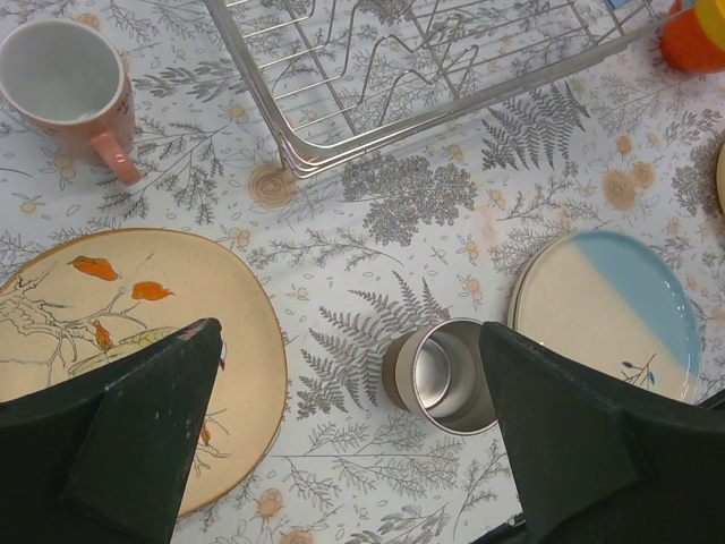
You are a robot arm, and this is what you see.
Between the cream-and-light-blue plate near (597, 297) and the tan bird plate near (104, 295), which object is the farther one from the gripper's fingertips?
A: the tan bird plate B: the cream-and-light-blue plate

B

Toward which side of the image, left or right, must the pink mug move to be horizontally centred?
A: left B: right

B

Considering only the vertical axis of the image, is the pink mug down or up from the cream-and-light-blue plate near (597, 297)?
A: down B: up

B

